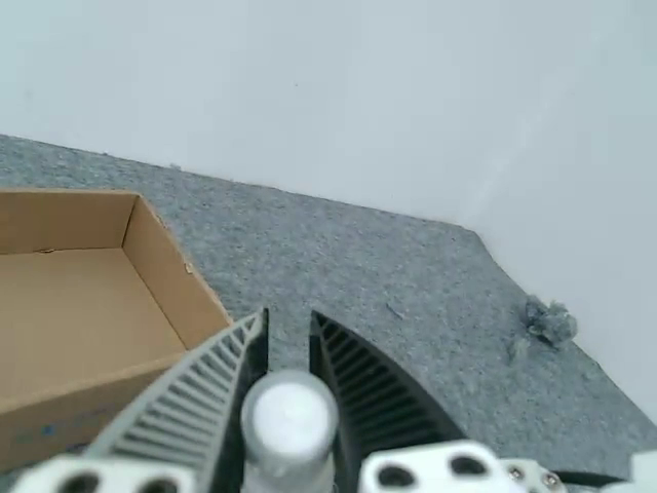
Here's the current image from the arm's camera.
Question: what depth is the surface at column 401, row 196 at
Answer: 75.3 centimeters

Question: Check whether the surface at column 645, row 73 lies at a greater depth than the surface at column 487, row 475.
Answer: yes

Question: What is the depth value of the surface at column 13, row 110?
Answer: 46.5 centimeters

